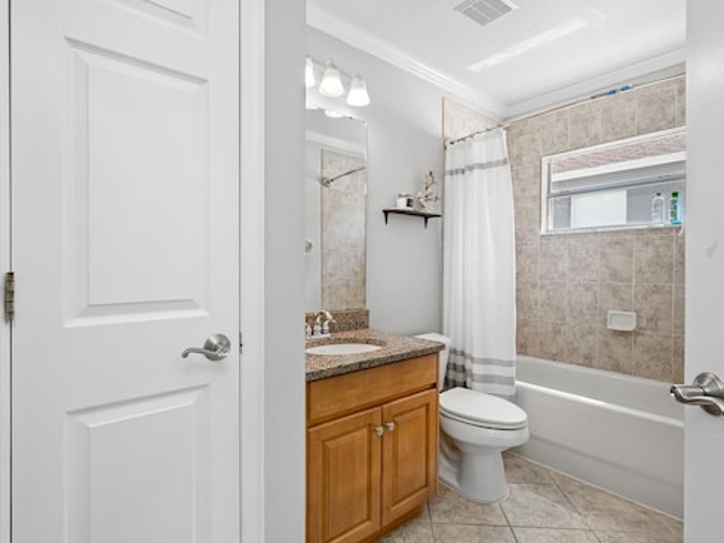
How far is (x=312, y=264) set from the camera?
2031mm

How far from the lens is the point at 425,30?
2168mm

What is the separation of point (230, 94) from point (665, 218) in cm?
269

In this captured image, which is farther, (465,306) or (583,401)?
(465,306)

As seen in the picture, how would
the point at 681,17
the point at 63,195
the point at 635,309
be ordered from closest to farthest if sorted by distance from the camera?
the point at 63,195 → the point at 681,17 → the point at 635,309

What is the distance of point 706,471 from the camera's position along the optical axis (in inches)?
25.6

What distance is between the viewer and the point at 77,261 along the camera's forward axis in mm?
772

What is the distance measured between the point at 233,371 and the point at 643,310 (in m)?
2.58

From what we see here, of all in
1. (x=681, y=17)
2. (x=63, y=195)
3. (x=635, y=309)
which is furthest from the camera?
(x=635, y=309)

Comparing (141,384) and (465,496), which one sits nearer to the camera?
(141,384)

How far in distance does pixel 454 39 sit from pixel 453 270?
1443 mm

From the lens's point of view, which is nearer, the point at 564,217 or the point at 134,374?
the point at 134,374

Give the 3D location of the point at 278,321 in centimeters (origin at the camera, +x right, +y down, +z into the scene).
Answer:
(-23, 14, 106)

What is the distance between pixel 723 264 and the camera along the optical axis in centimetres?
62

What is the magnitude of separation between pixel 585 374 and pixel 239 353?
259 cm

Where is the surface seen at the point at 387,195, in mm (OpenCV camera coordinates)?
(168, -493, 2426)

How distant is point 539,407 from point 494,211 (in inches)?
49.8

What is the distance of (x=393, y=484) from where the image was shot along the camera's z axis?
1.62 metres

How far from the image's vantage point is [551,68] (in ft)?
8.37

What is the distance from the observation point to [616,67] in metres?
2.53

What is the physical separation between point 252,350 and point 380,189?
1620mm

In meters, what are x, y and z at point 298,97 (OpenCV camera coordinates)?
(-0.18, -0.50, 1.08)

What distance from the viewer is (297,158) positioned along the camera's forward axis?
3.58 ft
